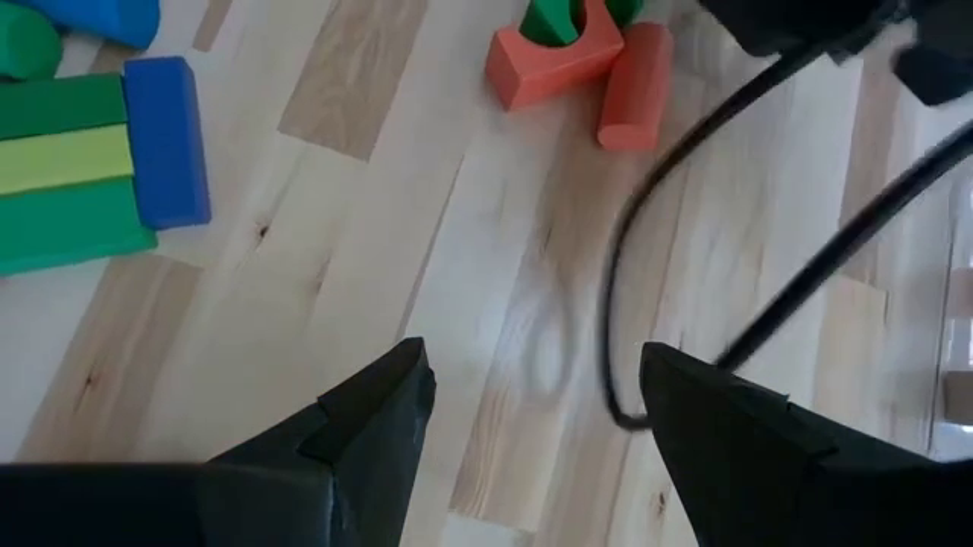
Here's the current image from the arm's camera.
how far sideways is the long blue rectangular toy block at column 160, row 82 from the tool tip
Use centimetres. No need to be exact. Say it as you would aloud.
Left sixteen centimetres.
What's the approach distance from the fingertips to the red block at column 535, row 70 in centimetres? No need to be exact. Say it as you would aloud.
Sixteen centimetres.
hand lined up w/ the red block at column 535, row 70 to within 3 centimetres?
No.
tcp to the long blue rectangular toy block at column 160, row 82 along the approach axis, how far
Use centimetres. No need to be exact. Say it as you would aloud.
Fourteen centimetres.
